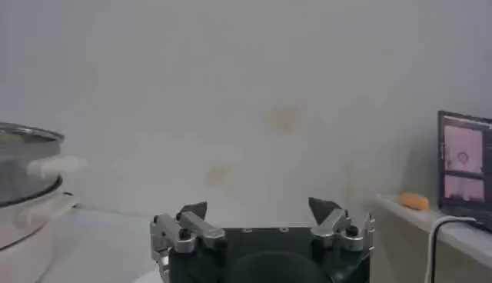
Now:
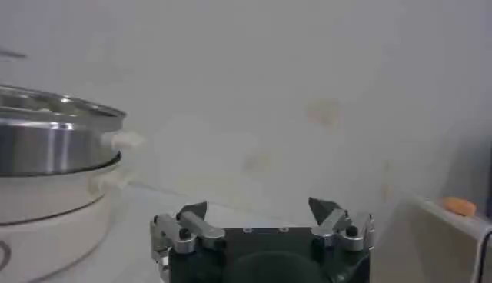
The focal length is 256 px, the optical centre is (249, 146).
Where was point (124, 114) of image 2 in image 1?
[61, 137]
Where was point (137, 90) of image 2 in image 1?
[86, 109]
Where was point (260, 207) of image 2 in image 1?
[226, 220]
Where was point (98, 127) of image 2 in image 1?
[26, 155]
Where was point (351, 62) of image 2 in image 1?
[303, 69]
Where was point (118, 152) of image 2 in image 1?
[58, 177]
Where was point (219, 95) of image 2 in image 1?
[173, 109]
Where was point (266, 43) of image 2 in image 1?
[217, 54]
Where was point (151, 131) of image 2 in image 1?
[104, 152]
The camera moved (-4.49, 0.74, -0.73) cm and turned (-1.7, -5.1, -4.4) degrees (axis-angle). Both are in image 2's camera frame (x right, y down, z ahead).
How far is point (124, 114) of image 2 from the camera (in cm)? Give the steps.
Match in image 1: (61, 137)
Lens distortion: small
Corrected for the turn = (61, 137) rotated by (1.7, 5.1, 4.4) degrees = (95, 117)
Shift in x = 95 - 124 = -29 px
Pixels from centre = 95 - 249 = -154 px
Depth = (focal length * move right - pixels from centre * move ahead) / shift = (256 * (-4.49) - (-154) * (-0.73)) / (-29) = (-1149.44 - 112.42) / (-29) = -1261.86 / (-29) = 43.5 cm
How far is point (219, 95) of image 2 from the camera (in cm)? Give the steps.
Match in image 1: (173, 109)
Lens distortion: small
Corrected for the turn = (173, 109) rotated by (1.7, 5.1, 4.4) degrees = (200, 97)
Shift in x = 200 - 219 = -19 px
Pixels from centre = 200 - 249 = -49 px
Depth = (focal length * move right - pixels from centre * move ahead) / shift = (256 * (-4.49) - (-49) * (-0.73)) / (-19) = (-1149.44 - 35.77) / (-19) = -1185.21 / (-19) = 62.4 cm
